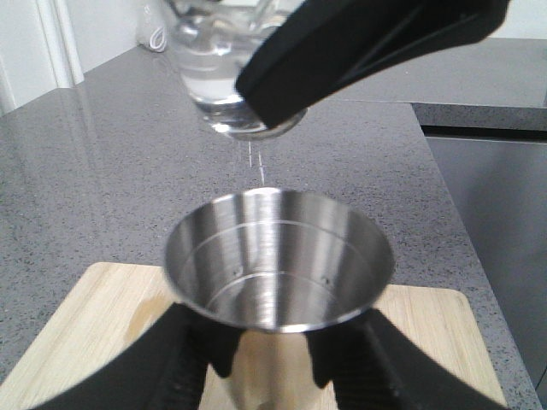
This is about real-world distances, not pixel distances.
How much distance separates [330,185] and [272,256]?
36.3cm

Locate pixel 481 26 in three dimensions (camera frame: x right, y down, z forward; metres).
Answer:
(0.056, -0.043, 0.115)

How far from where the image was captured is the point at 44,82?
73.7 centimetres

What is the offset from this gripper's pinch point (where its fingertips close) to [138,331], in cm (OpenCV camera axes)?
(-8.6, 5.9, 15.5)

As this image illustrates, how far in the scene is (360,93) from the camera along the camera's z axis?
0.757 metres

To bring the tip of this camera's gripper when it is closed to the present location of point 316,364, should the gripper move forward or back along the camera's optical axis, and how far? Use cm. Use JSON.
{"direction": "back", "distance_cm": 3.3}

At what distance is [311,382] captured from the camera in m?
0.088

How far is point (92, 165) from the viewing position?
50.9 centimetres

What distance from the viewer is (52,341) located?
0.263 metres

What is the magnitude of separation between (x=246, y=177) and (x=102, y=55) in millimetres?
608

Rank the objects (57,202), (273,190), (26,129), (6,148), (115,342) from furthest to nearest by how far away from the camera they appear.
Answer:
(26,129) → (6,148) → (57,202) → (115,342) → (273,190)

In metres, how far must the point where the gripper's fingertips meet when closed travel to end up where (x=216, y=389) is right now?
0.147

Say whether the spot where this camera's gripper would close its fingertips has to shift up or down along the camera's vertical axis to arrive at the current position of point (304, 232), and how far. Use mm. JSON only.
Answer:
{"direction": "up", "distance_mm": 21}

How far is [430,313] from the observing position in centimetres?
28.4

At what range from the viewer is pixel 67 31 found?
76.1 centimetres

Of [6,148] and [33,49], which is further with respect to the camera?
[33,49]

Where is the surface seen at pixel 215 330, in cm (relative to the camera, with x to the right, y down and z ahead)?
(-1.1, 2.7, 8.1)

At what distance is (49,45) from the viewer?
0.733 m

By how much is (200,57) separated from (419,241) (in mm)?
329

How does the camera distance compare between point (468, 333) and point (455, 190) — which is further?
point (455, 190)

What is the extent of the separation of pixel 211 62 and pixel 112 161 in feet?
1.500

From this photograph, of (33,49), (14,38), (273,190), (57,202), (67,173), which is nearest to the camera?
(273,190)

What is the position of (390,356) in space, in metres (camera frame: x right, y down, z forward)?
(0.021, 0.031, 0.077)

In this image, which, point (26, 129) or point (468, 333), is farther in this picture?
point (26, 129)

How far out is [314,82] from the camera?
0.110m

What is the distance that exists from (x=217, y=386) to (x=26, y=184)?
351mm

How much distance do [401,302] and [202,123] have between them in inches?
16.74
